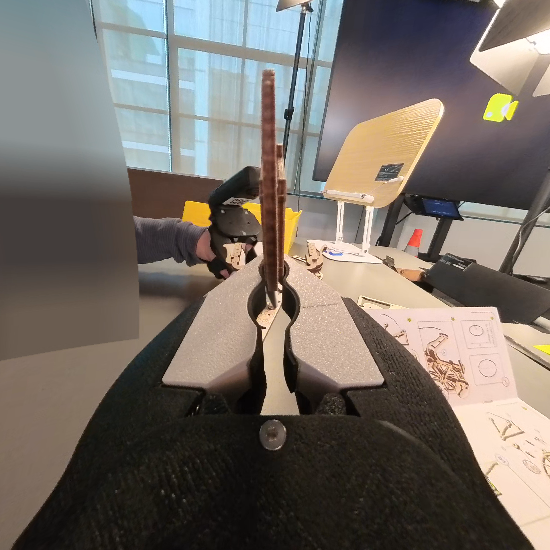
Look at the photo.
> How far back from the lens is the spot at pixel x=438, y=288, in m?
0.57
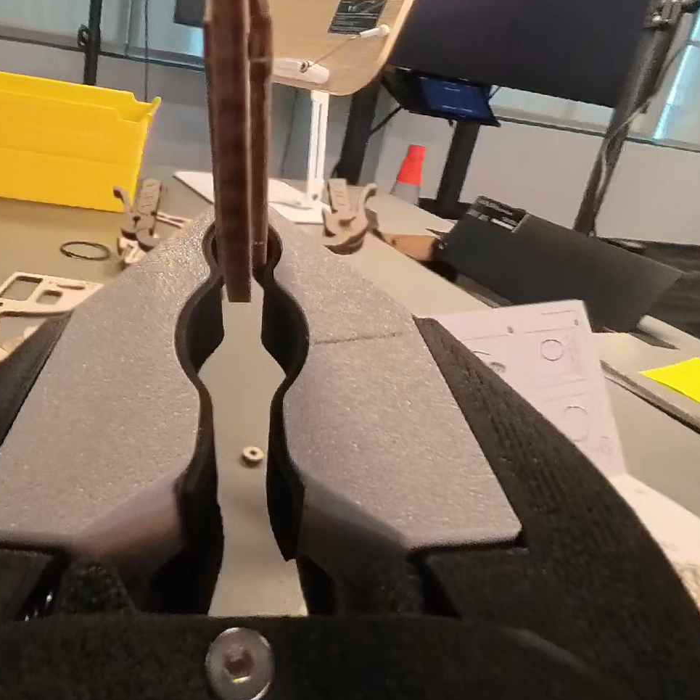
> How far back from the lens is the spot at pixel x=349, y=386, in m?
0.09
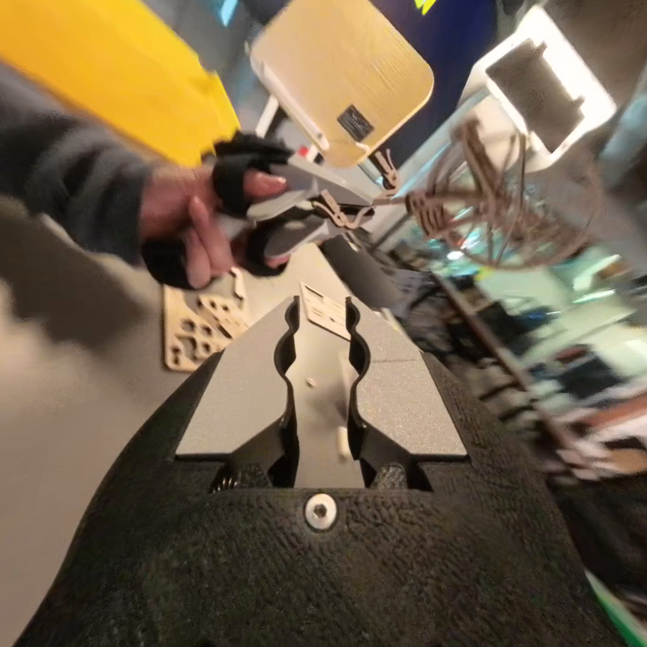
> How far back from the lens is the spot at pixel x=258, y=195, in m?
0.18
